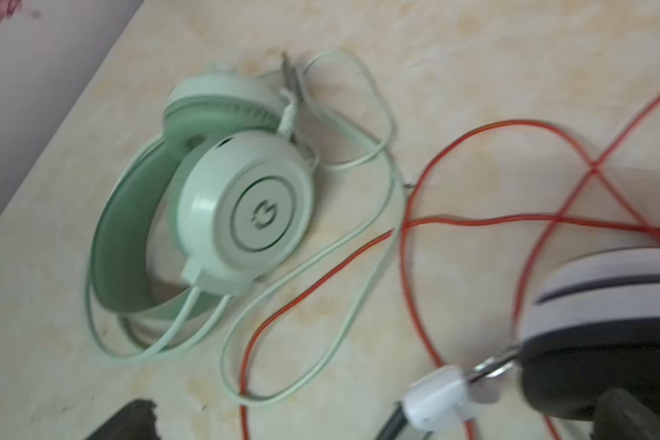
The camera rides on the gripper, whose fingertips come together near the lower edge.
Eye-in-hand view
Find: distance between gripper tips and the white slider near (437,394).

12.9 centimetres

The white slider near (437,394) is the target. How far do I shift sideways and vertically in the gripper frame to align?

right by 3.1 centimetres and down by 9.7 centimetres

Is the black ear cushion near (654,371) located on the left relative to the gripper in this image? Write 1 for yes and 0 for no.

0

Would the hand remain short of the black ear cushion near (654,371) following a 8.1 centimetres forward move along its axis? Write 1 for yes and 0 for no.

0

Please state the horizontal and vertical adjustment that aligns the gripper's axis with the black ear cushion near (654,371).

right by 9.3 centimetres and down by 3.6 centimetres

